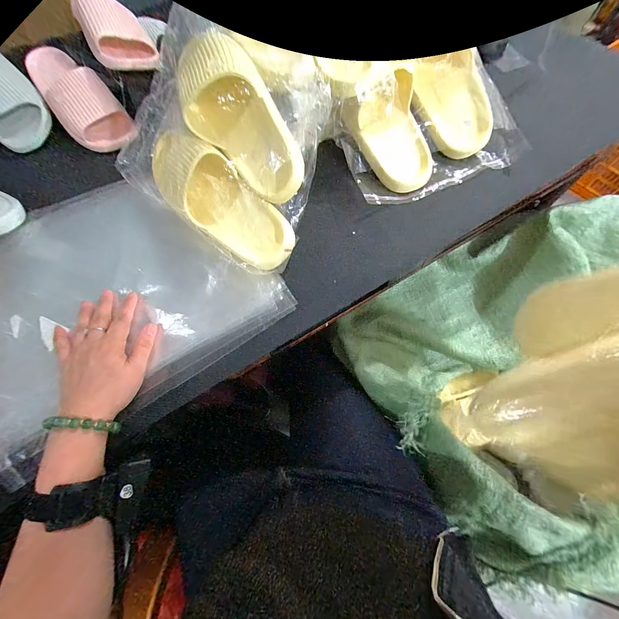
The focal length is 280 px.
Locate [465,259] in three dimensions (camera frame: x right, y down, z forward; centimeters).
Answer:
(35.1, -11.3, 62.7)

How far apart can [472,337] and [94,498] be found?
664 mm

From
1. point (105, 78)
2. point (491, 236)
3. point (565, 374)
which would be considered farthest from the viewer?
point (491, 236)

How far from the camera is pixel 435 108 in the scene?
446 mm

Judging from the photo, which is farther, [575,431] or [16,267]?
[16,267]

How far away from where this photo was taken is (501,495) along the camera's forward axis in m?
0.380

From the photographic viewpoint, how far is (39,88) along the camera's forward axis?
0.537m

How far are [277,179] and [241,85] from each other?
0.105 meters

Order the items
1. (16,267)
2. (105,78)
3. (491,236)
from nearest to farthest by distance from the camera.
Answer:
(16,267), (105,78), (491,236)

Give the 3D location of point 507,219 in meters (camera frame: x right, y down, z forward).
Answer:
(0.420, -0.190, 0.590)

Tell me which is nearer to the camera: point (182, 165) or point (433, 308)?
point (182, 165)

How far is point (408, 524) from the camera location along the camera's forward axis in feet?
1.334

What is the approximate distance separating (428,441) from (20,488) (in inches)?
21.37

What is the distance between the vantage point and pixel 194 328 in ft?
1.162

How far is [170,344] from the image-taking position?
0.351 metres

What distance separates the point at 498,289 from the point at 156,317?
0.666 meters

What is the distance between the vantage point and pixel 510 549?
0.400 m

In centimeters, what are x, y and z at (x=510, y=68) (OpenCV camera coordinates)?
(39.0, -46.8, 54.1)

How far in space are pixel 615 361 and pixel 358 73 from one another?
1.503 feet

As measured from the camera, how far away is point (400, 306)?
2.031ft

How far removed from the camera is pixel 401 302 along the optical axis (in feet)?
2.089

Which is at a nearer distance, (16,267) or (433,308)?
(16,267)

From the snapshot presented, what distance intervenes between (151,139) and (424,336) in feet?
1.984
